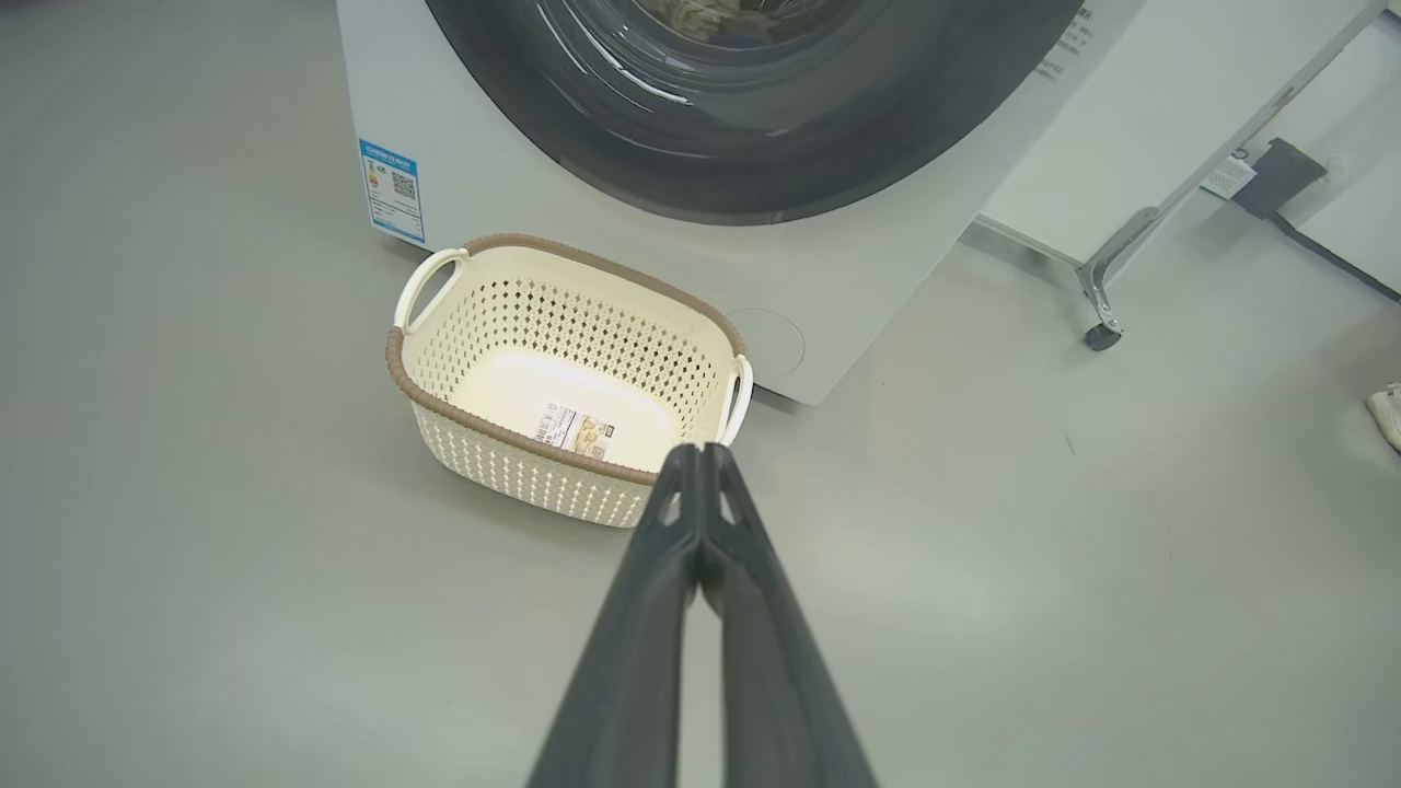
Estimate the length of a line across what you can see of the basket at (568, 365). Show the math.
Real span ≈ 24.4 cm
Endpoints: (517, 499), (608, 262)
Apparent span = √((608 - 517)² + (499 - 262)²) = 254 px
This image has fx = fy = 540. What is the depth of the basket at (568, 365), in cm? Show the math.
Depth = focal length · real span / apparent span = 540 · 24.4 / 254 = 51.9 cm
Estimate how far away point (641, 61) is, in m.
0.436
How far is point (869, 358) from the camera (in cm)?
80.4
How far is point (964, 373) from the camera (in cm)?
86.2
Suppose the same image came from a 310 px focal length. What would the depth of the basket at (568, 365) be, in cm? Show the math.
Depth = focal length · real span / apparent span = 310 · 24.4 / 254 = 29.8 cm
